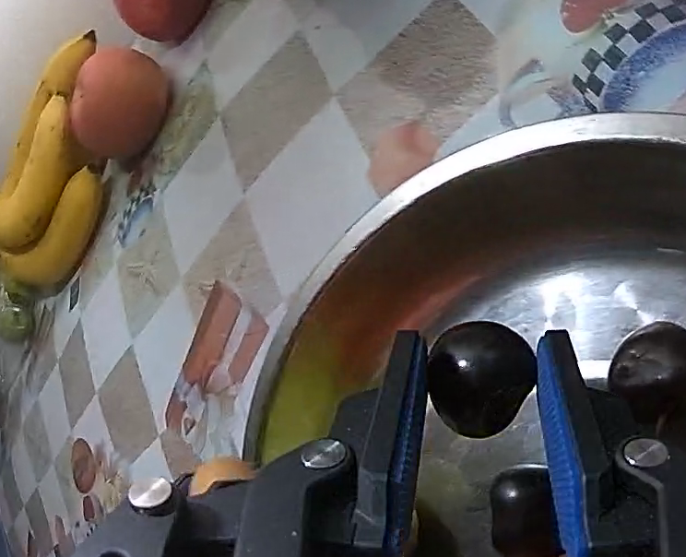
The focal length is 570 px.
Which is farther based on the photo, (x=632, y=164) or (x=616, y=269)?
(x=616, y=269)

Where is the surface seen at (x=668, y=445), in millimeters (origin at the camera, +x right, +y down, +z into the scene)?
(48, 28, 75)

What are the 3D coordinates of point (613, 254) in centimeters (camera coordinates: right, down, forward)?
(7.5, -0.5, 14.4)

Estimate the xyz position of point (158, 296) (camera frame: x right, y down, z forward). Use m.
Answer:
(-0.108, 0.013, 0.318)

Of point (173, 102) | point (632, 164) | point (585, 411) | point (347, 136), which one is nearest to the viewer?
point (585, 411)

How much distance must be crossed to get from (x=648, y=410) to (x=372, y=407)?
6.9 cm

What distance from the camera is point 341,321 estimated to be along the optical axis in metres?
0.19

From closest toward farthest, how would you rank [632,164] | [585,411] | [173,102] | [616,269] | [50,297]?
[585,411] < [632,164] < [616,269] < [173,102] < [50,297]

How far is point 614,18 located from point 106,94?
0.29 metres

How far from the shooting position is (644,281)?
5.49 inches

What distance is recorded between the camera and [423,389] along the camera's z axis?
0.366 ft

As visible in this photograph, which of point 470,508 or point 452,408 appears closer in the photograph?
point 452,408

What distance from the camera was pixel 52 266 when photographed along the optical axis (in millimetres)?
417

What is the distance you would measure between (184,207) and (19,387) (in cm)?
36.5

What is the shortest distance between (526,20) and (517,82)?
25 mm

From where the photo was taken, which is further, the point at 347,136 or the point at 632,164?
the point at 347,136

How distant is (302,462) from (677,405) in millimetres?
90

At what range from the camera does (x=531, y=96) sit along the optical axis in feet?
0.56

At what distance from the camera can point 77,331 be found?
1.312 feet

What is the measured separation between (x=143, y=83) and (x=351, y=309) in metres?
0.24

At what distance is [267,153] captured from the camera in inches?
10.35

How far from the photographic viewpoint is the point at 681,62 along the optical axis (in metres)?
0.14

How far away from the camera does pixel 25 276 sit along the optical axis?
1.421 feet
